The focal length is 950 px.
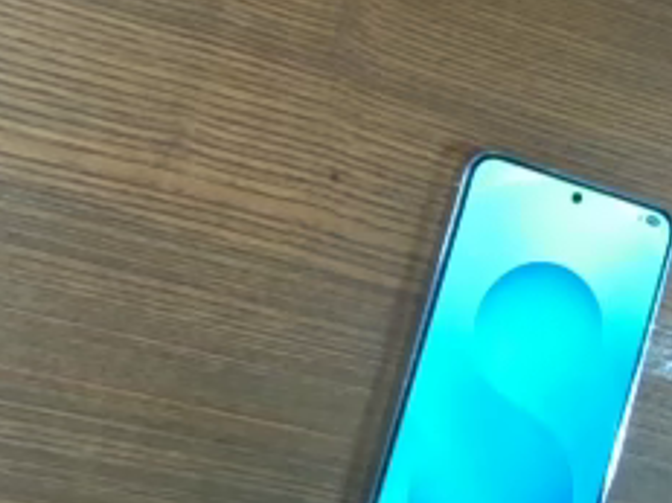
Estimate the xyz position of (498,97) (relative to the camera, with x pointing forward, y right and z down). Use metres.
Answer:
(0.285, 0.049, -0.047)

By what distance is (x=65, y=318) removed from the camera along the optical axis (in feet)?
0.84

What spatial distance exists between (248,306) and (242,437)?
37mm

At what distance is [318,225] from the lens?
273 mm

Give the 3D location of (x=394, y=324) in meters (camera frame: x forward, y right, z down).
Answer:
(0.281, 0.016, 0.021)

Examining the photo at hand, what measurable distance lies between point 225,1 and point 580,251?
0.13m

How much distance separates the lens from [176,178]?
0.858ft

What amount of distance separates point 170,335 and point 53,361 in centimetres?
3.2

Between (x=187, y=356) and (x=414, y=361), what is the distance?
6.5 cm

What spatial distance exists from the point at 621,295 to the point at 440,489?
7.9 cm

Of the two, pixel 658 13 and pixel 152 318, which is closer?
pixel 152 318

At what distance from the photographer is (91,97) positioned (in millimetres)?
254

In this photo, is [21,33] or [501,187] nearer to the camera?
[21,33]

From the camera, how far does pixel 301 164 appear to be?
271 millimetres

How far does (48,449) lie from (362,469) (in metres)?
0.09

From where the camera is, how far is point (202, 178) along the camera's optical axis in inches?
10.37

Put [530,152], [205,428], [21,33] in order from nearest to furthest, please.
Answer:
[21,33] → [205,428] → [530,152]

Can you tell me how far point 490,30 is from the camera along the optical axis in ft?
0.93

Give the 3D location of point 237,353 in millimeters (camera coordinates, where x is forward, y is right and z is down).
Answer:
(270, -28, 28)

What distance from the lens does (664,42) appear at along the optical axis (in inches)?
11.77

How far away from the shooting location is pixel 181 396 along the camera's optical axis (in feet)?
0.87

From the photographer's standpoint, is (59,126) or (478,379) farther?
(478,379)

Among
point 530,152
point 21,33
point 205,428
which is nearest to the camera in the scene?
point 21,33
